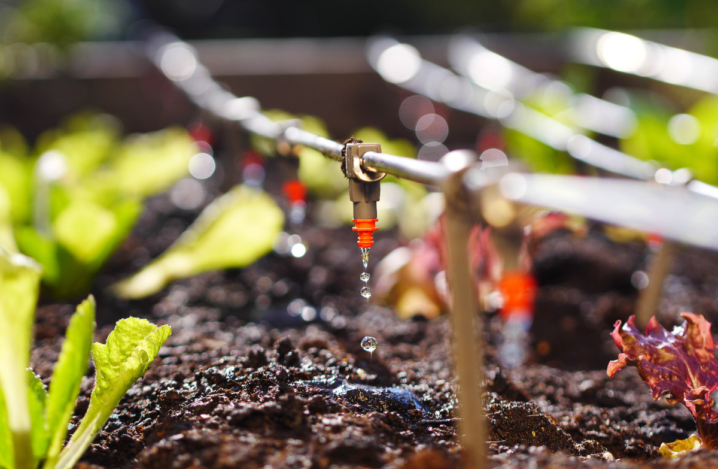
Q1. Can you tell me which is farther away, the red irrigation fitting near column 517, row 294 or the blurred green foliage near column 213, row 241? Return JSON.
A1. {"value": "blurred green foliage"}

Q2. Can you tell me which is farther away, the plastic barbed fitting near column 362, row 190 or the wooden stake near column 654, row 283? Return JSON.
A2. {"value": "wooden stake"}

Q3. Can you tell me which is farther away, the spot at column 66, row 262 or the spot at column 2, row 318? Return JSON.
A3. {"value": "spot at column 66, row 262"}

Q4. Would you say the spot at column 577, row 349 lies more than 30 centimetres from where the camera is? Return JSON.
A4. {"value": true}

Q5. Depth of the spot at column 48, row 196 from the viewer (cm)? Roughly is fine. Return JSON.
A5. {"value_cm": 40}

Q6. Distance of the wooden stake near column 654, row 283 relative to the blurred green foliage near column 213, row 241 (cm)? Roughly is fine. Return JSON.
A6. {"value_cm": 18}

